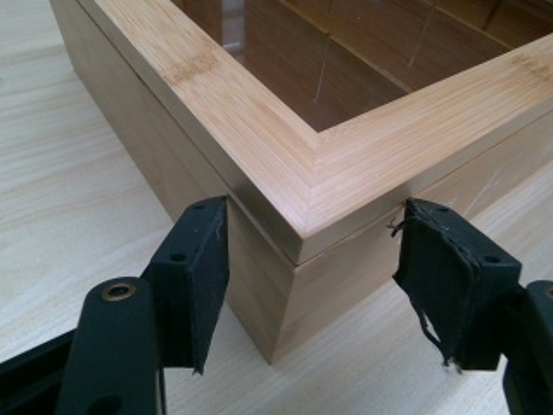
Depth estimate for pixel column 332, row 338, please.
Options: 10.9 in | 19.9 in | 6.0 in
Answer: 6.0 in
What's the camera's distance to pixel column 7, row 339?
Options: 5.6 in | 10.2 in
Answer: 5.6 in
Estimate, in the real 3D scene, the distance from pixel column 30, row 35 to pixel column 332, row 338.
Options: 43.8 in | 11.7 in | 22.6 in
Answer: 11.7 in
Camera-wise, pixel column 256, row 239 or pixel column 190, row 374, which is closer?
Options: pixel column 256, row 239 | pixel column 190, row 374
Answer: pixel column 256, row 239
